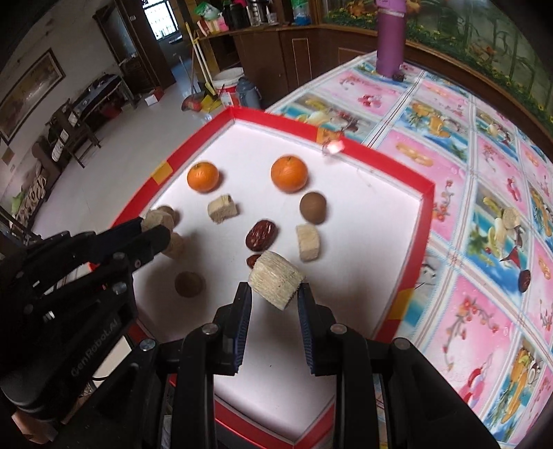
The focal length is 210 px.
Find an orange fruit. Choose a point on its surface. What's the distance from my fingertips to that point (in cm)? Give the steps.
Where the fingertips would meet: pixel (275, 292), depth ~ 12.9 cm
Orange fruit: pixel (289, 170), depth ~ 17.4 cm
Ahead = object depth - fingertip depth = 17.4 - 12.9 = 4.5 cm
Right of the fingertips ~ 1.2 cm
Down from the fingertips ~ -8.9 cm
Total distance = sqrt(ahead**2 + right**2 + down**2) = sqrt(4.5**2 + 1.2**2 + (-8.9)**2) = 10.0 cm
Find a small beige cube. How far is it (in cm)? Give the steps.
Position in the image: (273, 276)
Edge pixels: (254, 264), (294, 293)
Size in the image = sqrt((294 - 254)**2 + (293 - 264)**2) = 49 px
Actual size ~ 2.6 cm
Depth = focal length * actual size / size in the image = 210 * 2.6 / 49 = 11.1 cm
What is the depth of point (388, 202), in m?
0.18
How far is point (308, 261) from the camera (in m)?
0.17
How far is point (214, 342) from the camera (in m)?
0.07
